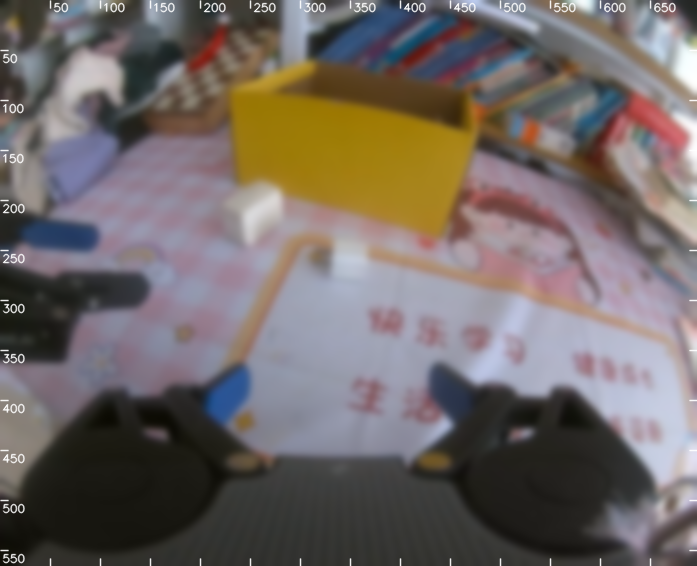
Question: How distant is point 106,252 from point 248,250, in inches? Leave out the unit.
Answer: 6.3

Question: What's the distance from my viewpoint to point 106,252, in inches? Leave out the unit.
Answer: 10.8

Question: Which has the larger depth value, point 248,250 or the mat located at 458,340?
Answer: point 248,250

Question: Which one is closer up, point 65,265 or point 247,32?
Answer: point 65,265

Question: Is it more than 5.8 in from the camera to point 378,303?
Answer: Yes.

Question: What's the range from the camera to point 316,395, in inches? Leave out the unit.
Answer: 8.2

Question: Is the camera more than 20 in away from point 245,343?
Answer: No.

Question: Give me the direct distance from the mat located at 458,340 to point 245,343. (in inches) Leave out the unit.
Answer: 6.4

